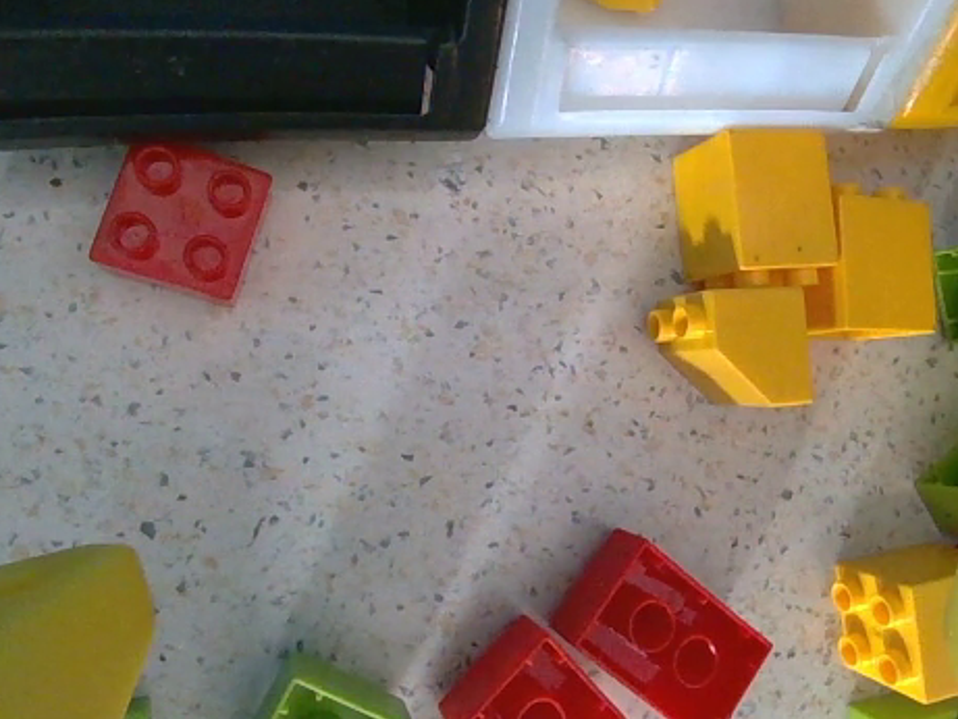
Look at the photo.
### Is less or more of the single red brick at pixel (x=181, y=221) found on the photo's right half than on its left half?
less

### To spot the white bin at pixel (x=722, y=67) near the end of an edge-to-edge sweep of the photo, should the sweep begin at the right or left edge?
left

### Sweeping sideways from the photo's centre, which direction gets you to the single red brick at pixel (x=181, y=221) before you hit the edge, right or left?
left

